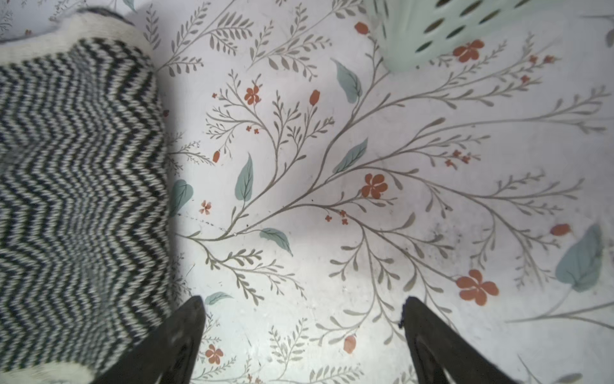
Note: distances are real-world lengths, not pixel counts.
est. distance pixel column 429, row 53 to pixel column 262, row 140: 11 cm
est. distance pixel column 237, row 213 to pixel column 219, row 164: 4 cm
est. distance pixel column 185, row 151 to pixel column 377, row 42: 16 cm
